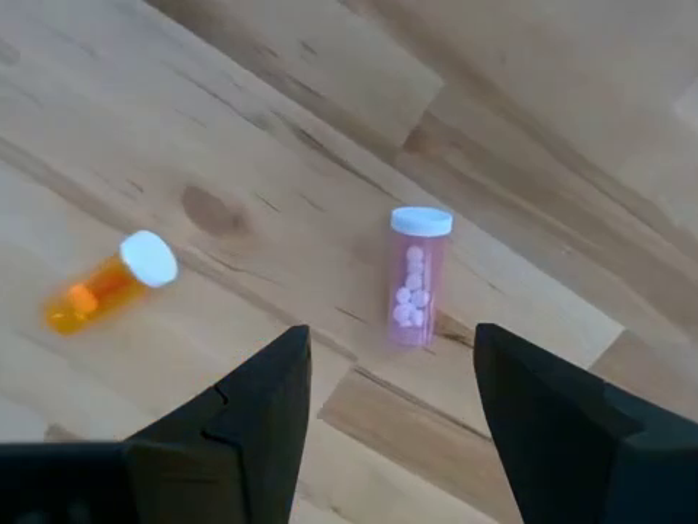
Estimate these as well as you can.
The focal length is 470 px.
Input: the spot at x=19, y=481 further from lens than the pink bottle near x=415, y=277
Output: Nope
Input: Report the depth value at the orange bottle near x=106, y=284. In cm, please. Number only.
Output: 23.0
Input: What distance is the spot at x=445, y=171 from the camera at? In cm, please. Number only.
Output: 21.0
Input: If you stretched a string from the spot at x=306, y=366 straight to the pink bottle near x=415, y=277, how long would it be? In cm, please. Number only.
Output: 13.8
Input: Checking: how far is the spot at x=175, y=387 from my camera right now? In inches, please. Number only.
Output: 9.8
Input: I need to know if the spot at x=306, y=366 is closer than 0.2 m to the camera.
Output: Yep
